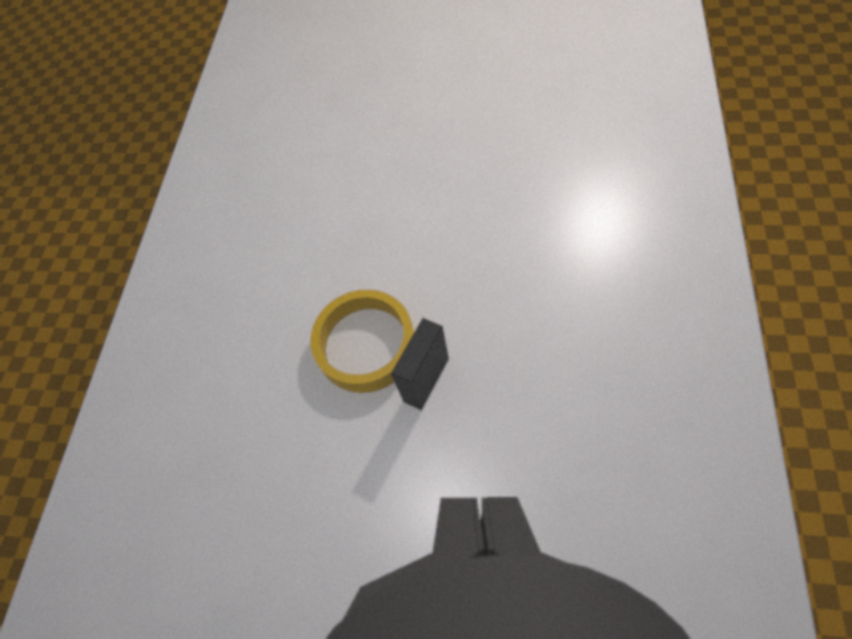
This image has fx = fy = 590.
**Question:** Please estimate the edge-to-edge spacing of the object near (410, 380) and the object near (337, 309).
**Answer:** 1 cm.

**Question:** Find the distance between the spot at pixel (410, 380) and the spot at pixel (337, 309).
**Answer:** 13 cm.

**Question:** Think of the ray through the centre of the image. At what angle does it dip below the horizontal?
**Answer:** 62 deg.

